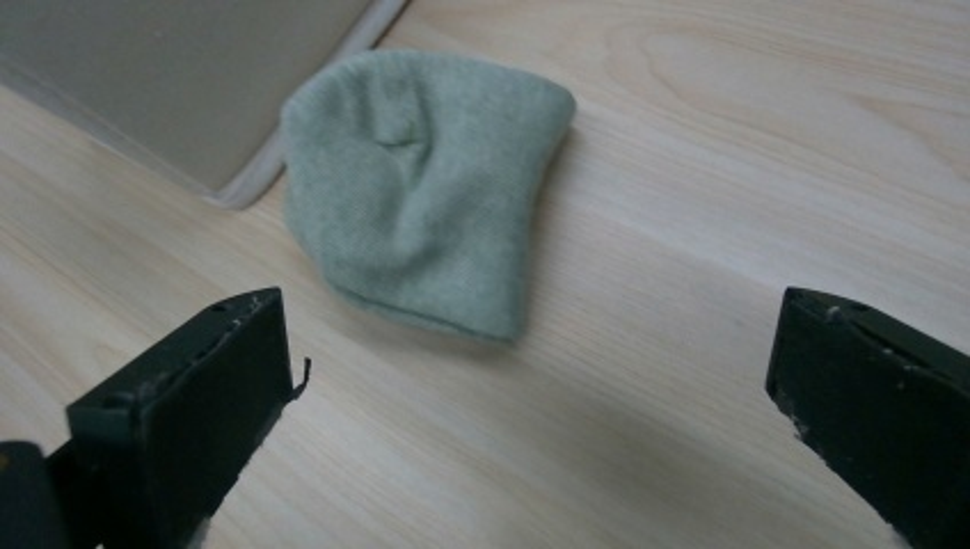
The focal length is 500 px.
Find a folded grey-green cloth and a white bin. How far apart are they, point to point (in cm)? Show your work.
Folded grey-green cloth: at (428, 191), depth ≈ 14.1 cm
White bin: at (172, 78), depth ≈ 14.7 cm
Offset across the image ≈ 8.5 cm
Depth offset = 14.7 - 14.1 = 0.6 cm
Total distance = sqrt(offset across the image^2 + depth offset^2) = sqrt(8.5^2 + 0.6^2) = 8.5 cm
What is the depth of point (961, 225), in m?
0.135
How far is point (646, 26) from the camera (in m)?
0.178
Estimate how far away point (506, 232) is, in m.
0.139
